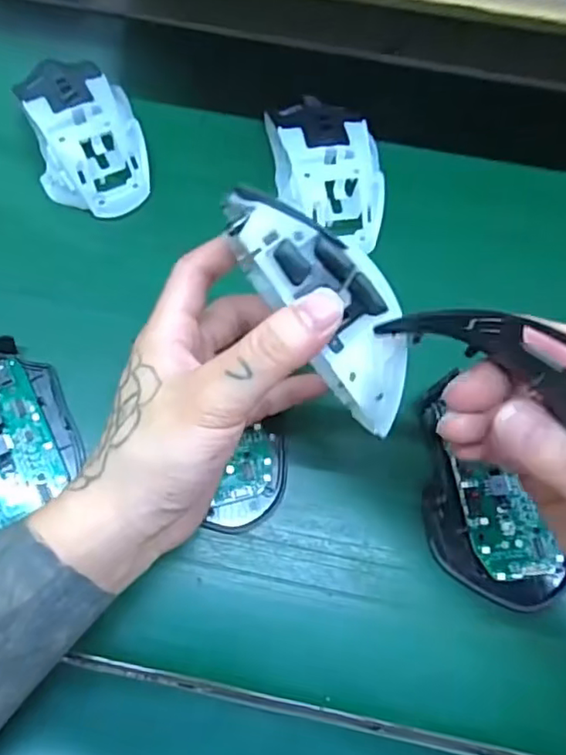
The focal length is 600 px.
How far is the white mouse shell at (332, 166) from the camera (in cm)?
35.7
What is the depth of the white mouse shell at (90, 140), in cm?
36.2
